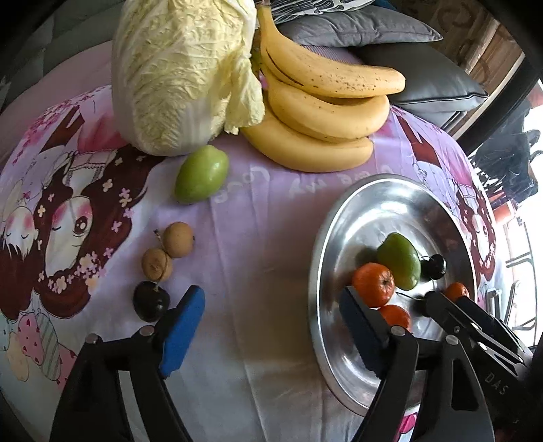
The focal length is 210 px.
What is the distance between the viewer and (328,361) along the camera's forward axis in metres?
0.11

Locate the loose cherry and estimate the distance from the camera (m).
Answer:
(150, 301), 0.123 m

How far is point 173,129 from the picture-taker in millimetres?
130

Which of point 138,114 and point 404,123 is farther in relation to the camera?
point 404,123

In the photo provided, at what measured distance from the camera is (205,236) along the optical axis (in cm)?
16.0

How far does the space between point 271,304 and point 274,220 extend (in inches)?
2.68

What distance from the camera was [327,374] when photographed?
0.11m

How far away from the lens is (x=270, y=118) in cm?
16.1

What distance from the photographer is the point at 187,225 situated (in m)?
0.15

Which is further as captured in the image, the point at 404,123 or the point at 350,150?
the point at 404,123

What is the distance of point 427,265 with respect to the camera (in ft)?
0.60

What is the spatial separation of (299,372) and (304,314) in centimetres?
4.7

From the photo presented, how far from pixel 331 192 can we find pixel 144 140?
0.18 metres

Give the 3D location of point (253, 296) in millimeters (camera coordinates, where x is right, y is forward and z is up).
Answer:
(-13, 150, -47)

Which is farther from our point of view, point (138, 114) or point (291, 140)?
point (291, 140)

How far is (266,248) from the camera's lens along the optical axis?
0.540ft

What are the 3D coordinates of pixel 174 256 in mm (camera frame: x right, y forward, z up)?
(-72, 144, -17)

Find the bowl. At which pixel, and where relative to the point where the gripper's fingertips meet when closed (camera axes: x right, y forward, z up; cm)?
(326, 238), offset (3.9, 1.0, 3.2)

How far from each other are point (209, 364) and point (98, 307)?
0.348 ft
